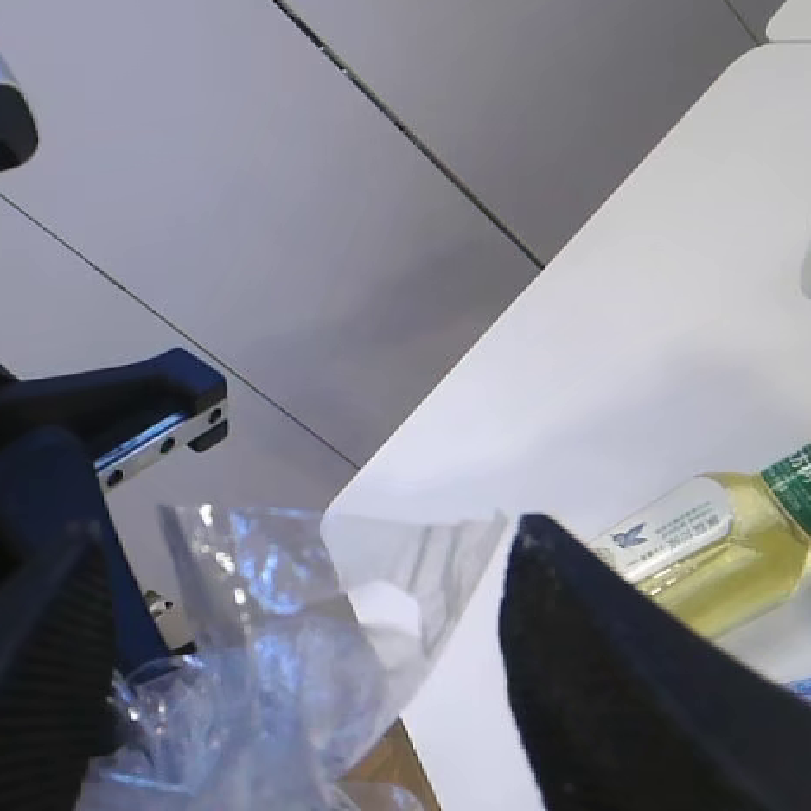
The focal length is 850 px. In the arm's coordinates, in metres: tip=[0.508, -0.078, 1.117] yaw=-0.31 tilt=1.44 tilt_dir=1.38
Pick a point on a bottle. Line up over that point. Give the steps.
Bottle: at (723, 547)
Going straight down, the gripper lands: below the picture
Offset right in the picture ≈ 0.005 m
Offset up in the picture ≈ 0.222 m
Picture right, in the arm's axes = (cos(yaw), sin(yaw)) = (cos(-0.31), sin(-0.31)) = (0.952, -0.305)
Picture up, in the arm's axes = (-sin(yaw), cos(yaw)) = (0.305, 0.952)
Move = offset right × picture right + offset up × picture up = 0.005 × (0.952, -0.305) + 0.222 × (0.305, 0.952) = (0.072, 0.210) m
Goal = tip + move = (0.508, -0.078) + (0.072, 0.210) = (0.580, 0.132) m
Length of the move = √(0.072² + 0.210²) = 0.222 m
Lined up before the move (within 0.02 m)? 0.222 ≥ 0.02, so no
